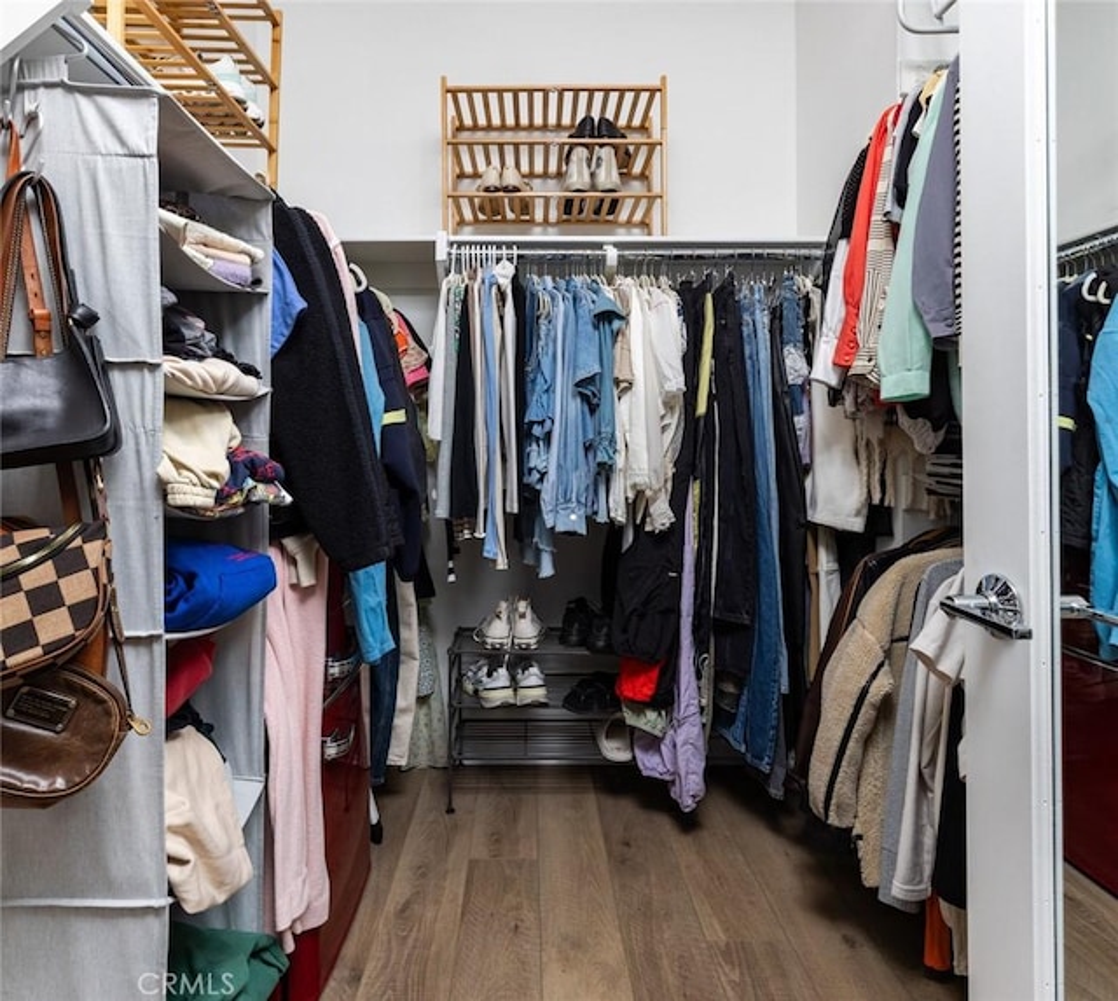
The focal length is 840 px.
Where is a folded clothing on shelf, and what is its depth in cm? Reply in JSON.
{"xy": [201, 825], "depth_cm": 127.8}
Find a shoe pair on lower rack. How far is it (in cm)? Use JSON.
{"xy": [505, 683], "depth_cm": 238.1}
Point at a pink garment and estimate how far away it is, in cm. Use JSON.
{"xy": [296, 745], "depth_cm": 154.4}
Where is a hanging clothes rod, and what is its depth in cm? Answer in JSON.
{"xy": [643, 250], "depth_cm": 227.6}
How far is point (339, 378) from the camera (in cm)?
151.2
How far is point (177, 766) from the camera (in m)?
1.32
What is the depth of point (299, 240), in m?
1.55
